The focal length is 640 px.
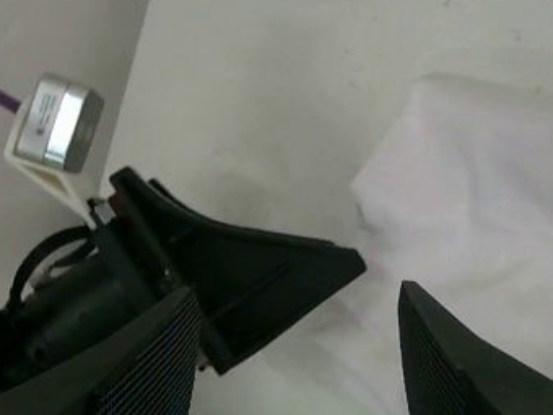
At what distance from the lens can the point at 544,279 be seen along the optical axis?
0.900ft

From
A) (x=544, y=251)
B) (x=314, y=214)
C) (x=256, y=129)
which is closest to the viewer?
(x=544, y=251)

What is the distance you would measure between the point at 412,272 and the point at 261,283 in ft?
0.294

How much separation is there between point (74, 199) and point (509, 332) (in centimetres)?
20.8

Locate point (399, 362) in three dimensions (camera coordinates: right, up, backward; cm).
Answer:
(6.5, -8.1, -33.3)

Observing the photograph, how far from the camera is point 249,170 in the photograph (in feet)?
1.539

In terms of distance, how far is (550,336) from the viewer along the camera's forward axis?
0.268 metres

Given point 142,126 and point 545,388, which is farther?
point 142,126

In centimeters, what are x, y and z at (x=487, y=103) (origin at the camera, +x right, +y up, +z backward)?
(10.5, 5.2, -31.3)

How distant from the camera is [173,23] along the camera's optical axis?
0.605m

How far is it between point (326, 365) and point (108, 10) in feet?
1.621

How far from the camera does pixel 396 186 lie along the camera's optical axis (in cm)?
35.3

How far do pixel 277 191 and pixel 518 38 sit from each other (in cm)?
19.1

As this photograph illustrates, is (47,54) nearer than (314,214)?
No

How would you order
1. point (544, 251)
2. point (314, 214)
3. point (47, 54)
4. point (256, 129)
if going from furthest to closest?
point (47, 54), point (256, 129), point (314, 214), point (544, 251)

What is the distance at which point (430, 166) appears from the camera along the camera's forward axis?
0.335m

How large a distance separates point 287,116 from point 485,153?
168 mm

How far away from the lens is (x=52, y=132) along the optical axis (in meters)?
0.294

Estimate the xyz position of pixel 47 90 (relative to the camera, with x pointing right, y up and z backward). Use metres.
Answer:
(-0.104, 0.054, -0.301)

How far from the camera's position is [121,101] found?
72.7 centimetres

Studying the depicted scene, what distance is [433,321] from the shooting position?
0.381ft

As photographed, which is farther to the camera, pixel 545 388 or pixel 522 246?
pixel 522 246

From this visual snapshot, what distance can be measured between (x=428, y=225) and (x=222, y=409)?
0.215m
